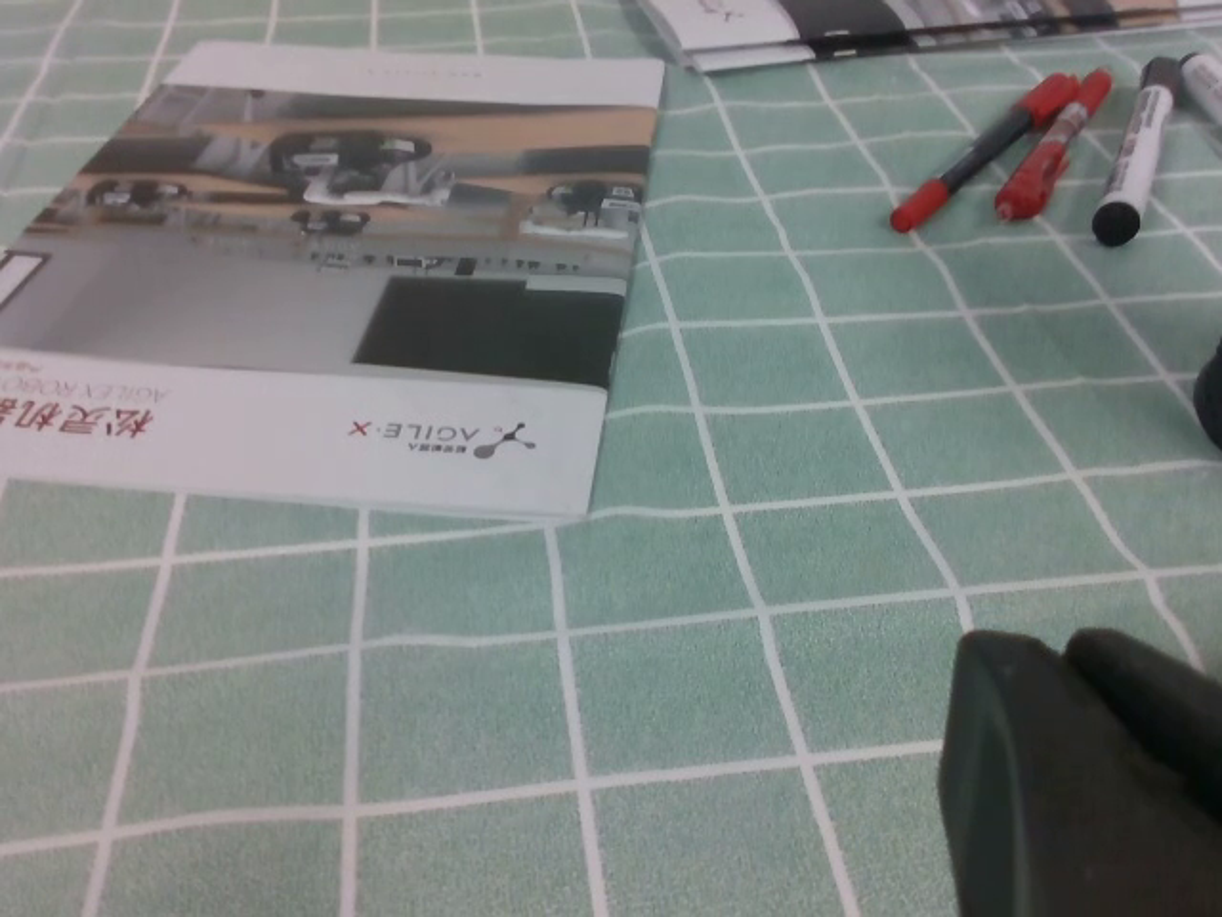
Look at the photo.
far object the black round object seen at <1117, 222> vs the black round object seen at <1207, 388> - The black round object seen at <1117, 222>
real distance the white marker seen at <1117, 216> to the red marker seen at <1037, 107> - 89 mm
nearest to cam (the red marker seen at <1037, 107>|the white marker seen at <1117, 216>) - The white marker
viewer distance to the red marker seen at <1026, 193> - 418 mm
